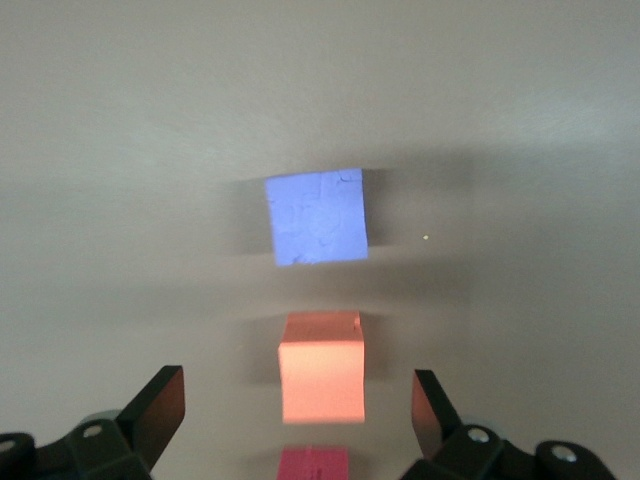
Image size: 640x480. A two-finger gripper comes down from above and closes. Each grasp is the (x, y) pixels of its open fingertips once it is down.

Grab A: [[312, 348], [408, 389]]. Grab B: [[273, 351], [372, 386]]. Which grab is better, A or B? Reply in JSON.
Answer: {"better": "B", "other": "finger_hits_object"}

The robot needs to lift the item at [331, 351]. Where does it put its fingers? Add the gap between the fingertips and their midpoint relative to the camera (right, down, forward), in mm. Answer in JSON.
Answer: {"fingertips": [[272, 361], [374, 361]], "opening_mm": 79, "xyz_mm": [0, 90, 299]}

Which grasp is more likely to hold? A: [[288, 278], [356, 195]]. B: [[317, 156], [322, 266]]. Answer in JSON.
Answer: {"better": "B", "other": "finger_hits_object"}

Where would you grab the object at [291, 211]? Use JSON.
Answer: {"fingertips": [[262, 218], [377, 207]]}

